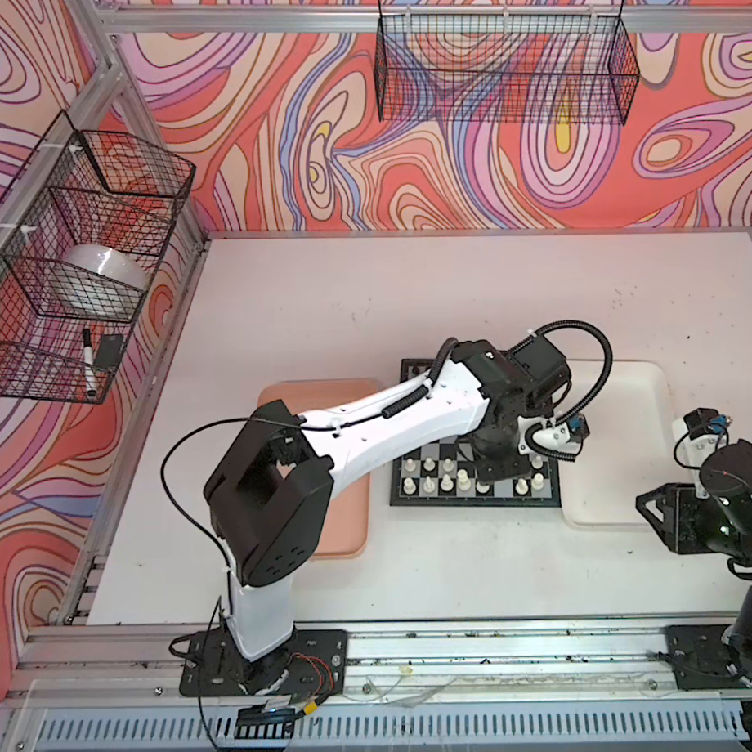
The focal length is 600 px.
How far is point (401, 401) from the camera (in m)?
0.532
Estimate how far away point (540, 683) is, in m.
0.740
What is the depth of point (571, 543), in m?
0.844
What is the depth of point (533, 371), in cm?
66.8
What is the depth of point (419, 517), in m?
0.867
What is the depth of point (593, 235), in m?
1.244
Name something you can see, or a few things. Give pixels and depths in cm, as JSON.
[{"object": "white roll in basket", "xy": [98, 279], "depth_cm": 71.1}]
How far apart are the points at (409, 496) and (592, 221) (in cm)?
69.4
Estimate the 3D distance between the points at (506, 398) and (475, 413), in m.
0.040
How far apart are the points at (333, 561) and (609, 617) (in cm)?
38.2
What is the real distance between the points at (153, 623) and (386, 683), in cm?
31.5
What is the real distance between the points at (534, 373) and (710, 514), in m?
0.225
